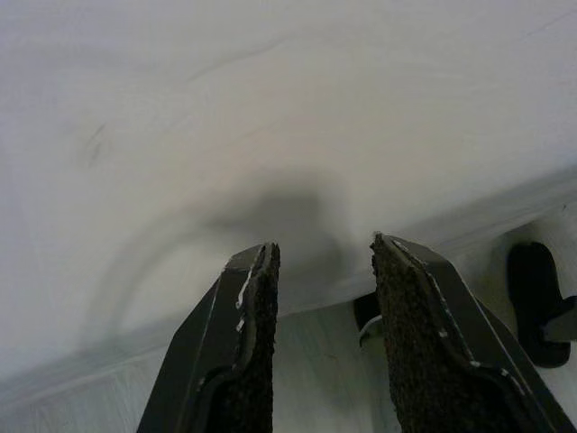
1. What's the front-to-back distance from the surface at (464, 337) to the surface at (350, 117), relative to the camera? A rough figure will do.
123 mm
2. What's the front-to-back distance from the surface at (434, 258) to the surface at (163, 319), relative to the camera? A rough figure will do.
110 mm
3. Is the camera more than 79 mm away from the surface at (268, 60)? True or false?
true
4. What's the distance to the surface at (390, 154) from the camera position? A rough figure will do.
182 mm
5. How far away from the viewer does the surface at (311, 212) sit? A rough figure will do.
184 mm
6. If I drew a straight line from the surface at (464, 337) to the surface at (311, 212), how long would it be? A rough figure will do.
126 mm
